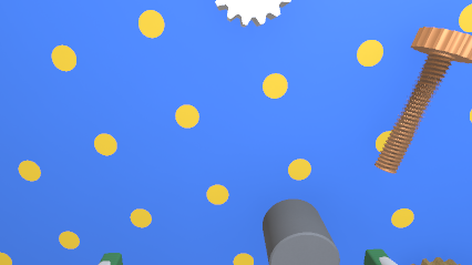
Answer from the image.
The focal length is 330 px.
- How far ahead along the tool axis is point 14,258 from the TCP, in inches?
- Something like 1.4in.
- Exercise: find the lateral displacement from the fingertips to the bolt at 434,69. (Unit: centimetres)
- That's 7.5cm to the right.
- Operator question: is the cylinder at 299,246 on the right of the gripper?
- yes
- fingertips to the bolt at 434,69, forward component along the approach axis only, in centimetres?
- Approx. 1.2cm.
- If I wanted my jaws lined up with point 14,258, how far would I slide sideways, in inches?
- Something like 5.0in to the left.
